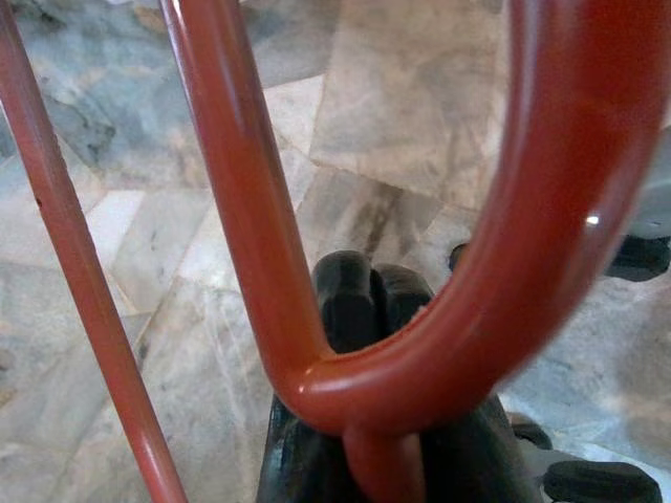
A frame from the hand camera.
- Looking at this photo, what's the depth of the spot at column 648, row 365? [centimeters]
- 66.7 cm.
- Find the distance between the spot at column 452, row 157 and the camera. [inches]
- 29.8 in.
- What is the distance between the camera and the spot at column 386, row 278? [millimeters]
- 87 mm.
